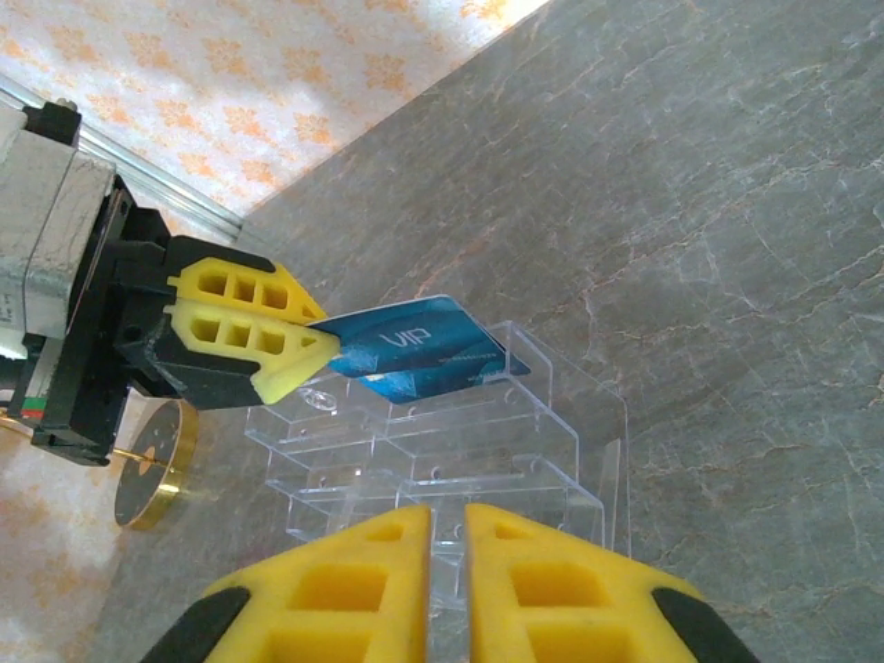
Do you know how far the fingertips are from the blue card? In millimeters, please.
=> 140
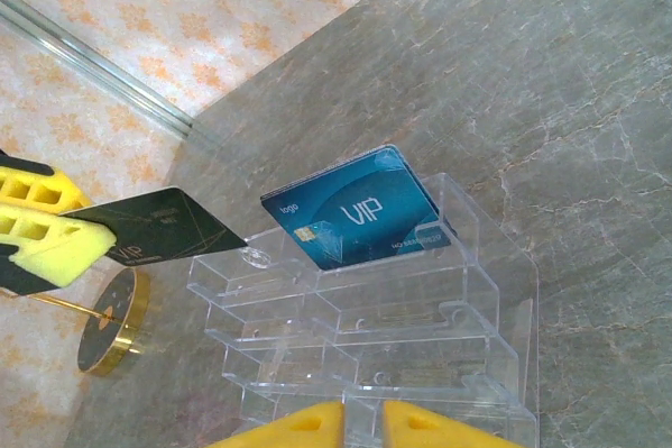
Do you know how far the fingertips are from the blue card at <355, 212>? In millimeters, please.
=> 125
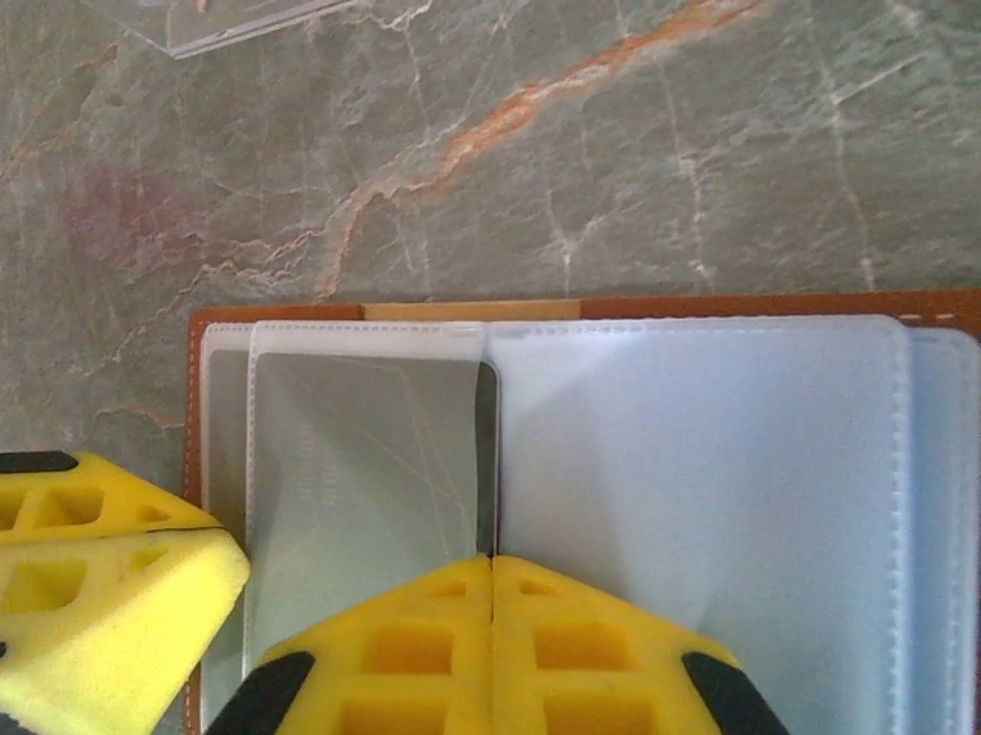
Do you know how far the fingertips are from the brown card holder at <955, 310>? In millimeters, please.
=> 71
